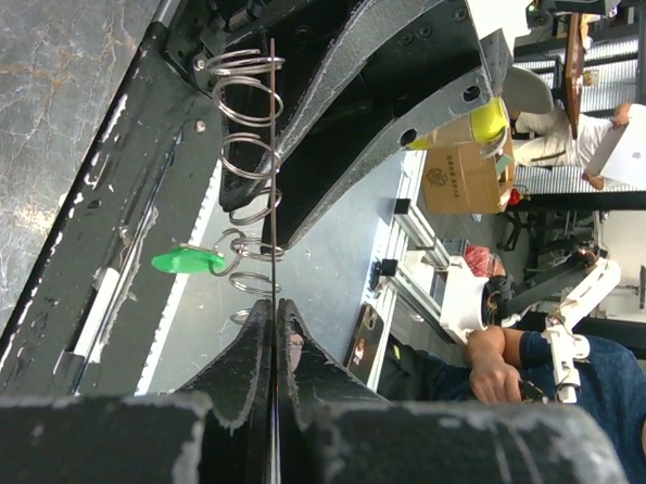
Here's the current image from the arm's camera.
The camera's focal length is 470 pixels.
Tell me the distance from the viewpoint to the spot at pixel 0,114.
28.6 cm
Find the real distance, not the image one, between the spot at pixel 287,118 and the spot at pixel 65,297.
24.4 cm
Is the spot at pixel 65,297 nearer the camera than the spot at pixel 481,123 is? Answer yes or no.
yes
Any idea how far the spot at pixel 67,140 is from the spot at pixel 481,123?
56.4 cm
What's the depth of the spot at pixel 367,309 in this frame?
72.2 cm
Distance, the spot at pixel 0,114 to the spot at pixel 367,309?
54.8 cm
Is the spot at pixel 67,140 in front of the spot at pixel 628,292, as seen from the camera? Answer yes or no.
yes
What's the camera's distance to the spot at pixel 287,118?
18.2 cm
